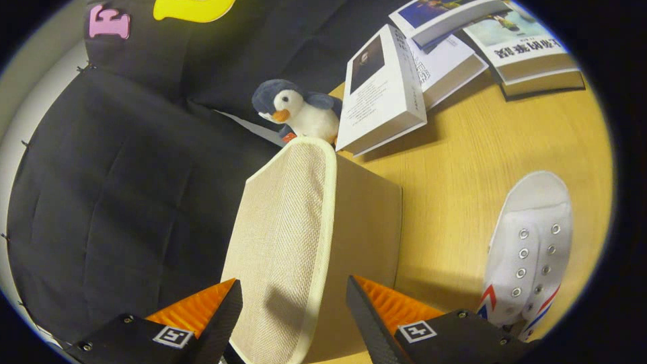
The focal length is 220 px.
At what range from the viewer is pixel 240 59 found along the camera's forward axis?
25.98 inches

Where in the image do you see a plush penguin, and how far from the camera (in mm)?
(296, 110), 420 mm

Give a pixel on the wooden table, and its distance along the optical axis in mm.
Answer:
[461,151], 245 mm

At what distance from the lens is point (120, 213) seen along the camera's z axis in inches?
25.28

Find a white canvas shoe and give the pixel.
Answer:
(528,245)

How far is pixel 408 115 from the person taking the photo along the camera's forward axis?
234 mm

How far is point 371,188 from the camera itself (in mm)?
257

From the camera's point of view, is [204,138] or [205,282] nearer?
[205,282]

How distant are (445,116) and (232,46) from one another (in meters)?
0.730

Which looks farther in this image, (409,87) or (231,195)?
(231,195)

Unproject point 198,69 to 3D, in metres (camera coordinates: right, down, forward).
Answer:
(-0.514, -0.572, 0.722)

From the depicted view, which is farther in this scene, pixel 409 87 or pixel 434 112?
pixel 434 112

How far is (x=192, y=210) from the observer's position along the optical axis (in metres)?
0.862

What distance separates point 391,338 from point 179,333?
90mm

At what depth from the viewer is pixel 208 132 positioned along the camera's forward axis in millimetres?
995

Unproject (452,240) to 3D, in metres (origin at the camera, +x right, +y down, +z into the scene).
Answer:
(0.151, 0.073, 0.213)

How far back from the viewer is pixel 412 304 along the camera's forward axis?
3.87 inches

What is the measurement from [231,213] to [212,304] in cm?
95.9

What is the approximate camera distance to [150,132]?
806 mm

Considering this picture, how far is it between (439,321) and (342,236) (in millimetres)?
140

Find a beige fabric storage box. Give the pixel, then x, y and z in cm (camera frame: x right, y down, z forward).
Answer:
[364, 225], at (4.4, 5.2, 22.9)
